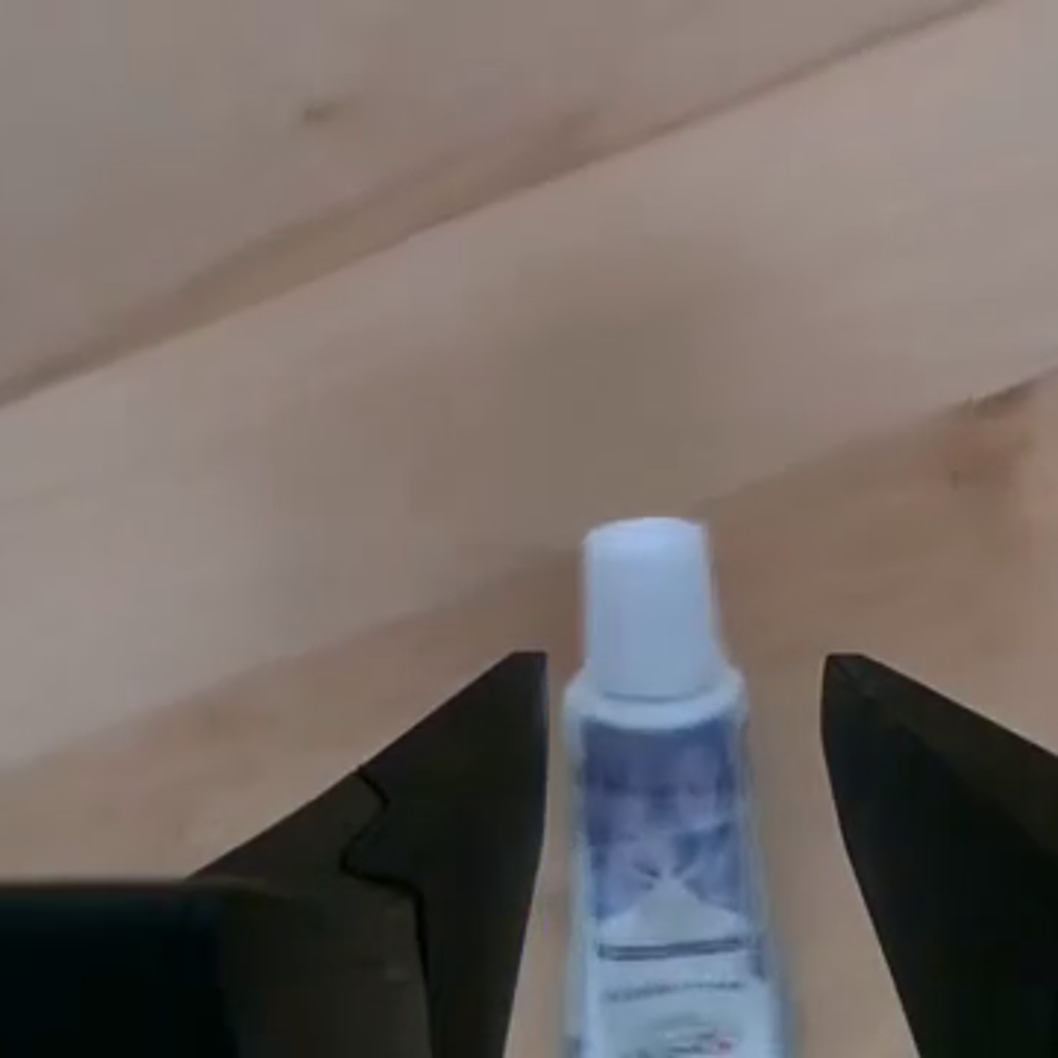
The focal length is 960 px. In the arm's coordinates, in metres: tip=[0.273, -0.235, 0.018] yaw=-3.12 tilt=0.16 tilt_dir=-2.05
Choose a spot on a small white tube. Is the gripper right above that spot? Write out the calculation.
Small white tube: at (653, 777)
Spot straight below the gripper: (668, 650)
Gap right in the picture ≈ -0.001 m
Gap up in the picture ≈ -0.017 m
Picture right, in the arm's axes = (cos(yaw), sin(yaw)) = (cos(-3.12), sin(-3.12)) = (-1.000, -0.022)
Picture up, in the arm's axes = (-sin(yaw), cos(yaw)) = (0.022, -1.000)
Move = gap right × picture right + gap up × picture up = -0.001 × (-1.000, -0.022) + (-0.017) × (0.022, -1.000) = (0.001, 0.017) m
Goal = tip + move = (0.273, -0.235) + (0.001, 0.017) = (0.274, -0.218) m
Distance to move = √(0.001² + 0.017²) = 0.017 m
Lined up (within 0.02 m)? 0.017 < 0.02, so yes
